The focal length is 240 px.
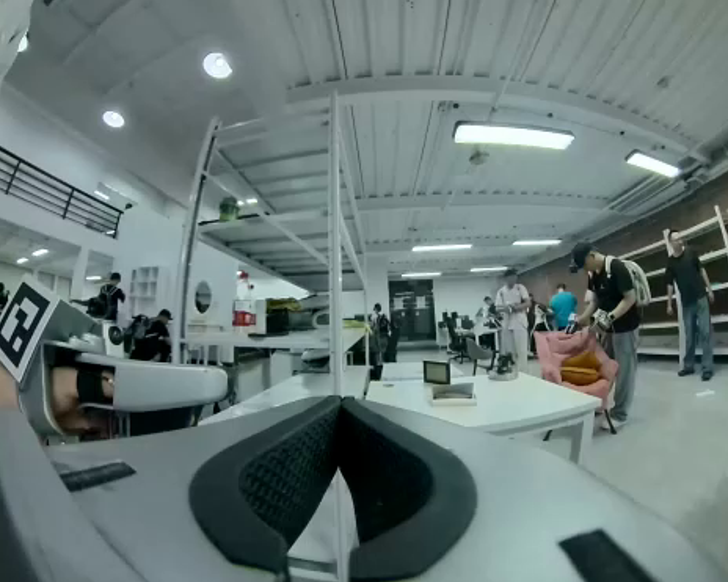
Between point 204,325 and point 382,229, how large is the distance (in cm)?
371.4

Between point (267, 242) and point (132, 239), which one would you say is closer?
point (267, 242)

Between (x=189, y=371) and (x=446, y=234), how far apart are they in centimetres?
510.7

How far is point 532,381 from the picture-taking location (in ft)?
3.03

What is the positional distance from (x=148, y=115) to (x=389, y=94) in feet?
7.85

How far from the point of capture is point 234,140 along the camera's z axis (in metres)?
0.83

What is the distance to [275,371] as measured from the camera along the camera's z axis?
4771 mm

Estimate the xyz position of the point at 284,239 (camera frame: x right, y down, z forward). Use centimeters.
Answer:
(-34.8, -22.7, 98.7)

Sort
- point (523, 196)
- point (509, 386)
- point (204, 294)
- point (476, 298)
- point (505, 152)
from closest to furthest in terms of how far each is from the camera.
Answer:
point (509, 386) < point (505, 152) < point (523, 196) < point (204, 294) < point (476, 298)

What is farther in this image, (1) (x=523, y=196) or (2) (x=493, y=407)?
(1) (x=523, y=196)

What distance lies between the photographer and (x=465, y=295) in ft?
18.22

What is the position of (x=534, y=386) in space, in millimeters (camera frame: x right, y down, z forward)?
(720, 409, 862)

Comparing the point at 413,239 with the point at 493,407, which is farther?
the point at 413,239

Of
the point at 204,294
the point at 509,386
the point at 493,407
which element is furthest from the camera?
the point at 204,294

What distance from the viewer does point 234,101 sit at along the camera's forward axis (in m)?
1.58

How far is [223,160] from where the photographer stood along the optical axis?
3.061 feet

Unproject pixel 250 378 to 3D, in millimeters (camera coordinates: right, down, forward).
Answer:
(-2131, 1699, 4081)

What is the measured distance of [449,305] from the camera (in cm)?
550.6

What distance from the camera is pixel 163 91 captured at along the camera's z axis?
1.26 metres

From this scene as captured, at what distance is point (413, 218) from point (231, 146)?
11.773 ft

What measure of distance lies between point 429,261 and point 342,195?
4.13 m

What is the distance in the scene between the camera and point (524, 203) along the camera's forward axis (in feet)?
10.52

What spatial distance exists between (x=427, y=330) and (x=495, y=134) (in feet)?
14.45
